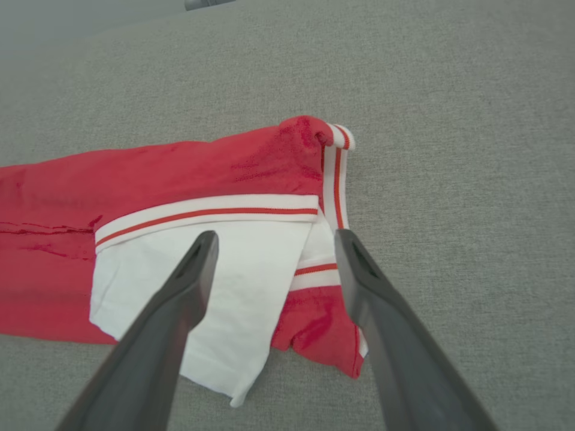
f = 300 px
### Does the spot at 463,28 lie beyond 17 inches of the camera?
no

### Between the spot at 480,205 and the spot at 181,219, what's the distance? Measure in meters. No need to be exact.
0.19 meters

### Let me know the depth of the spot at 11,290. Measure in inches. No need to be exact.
8 inches

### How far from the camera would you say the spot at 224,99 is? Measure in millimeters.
261 millimeters

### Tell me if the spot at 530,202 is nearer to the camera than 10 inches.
yes

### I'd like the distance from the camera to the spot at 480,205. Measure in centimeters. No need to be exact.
20 centimeters

